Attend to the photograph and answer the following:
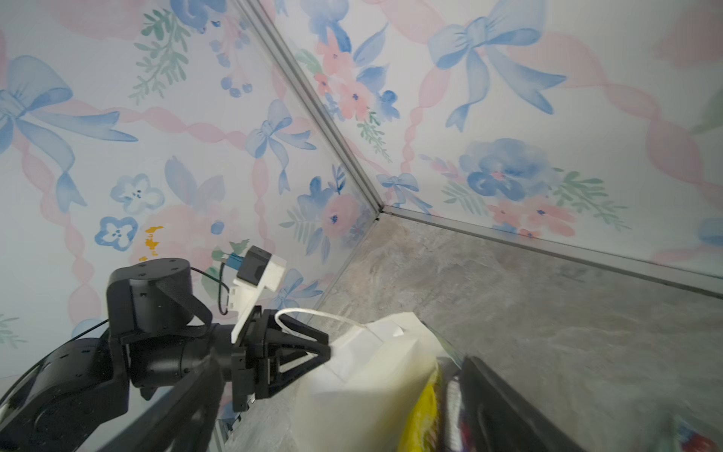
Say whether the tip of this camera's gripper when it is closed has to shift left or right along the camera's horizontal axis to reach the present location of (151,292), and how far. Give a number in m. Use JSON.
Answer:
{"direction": "left", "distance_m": 0.182}

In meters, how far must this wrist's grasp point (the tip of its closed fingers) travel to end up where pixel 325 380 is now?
0.246

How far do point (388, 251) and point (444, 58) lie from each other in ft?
1.417

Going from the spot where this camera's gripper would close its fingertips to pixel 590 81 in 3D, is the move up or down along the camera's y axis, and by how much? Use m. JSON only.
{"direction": "up", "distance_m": 0.207}

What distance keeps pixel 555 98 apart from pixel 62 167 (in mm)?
730

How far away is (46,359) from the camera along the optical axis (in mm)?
247

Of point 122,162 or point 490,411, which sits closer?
point 490,411

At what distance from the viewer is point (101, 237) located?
45.0cm

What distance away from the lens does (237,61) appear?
21.23 inches

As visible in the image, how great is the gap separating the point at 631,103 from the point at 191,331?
0.542m

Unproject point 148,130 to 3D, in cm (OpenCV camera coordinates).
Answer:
(-35.4, -16.6, 46.6)

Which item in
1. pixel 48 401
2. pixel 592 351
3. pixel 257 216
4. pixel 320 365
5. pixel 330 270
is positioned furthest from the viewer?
pixel 330 270

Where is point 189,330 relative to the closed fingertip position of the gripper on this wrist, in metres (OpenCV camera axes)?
(-0.165, 0.056, 0.183)

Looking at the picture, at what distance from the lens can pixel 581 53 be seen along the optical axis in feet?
0.916

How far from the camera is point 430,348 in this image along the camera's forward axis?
33.2 centimetres

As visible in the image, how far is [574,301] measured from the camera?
1.334 ft

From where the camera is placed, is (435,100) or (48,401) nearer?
(48,401)

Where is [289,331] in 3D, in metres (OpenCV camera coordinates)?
(-0.066, 0.122, 0.315)

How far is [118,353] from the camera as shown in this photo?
0.242 meters

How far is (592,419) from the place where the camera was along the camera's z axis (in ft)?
1.073

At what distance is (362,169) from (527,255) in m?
0.456

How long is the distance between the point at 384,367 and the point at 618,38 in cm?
41.2

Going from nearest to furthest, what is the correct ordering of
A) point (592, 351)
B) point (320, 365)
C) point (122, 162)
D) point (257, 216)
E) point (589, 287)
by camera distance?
point (320, 365) → point (592, 351) → point (589, 287) → point (122, 162) → point (257, 216)

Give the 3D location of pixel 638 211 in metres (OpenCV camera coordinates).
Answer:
(0.421, -0.019, 0.359)

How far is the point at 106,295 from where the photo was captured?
0.772ft

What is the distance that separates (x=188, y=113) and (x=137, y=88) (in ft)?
0.262
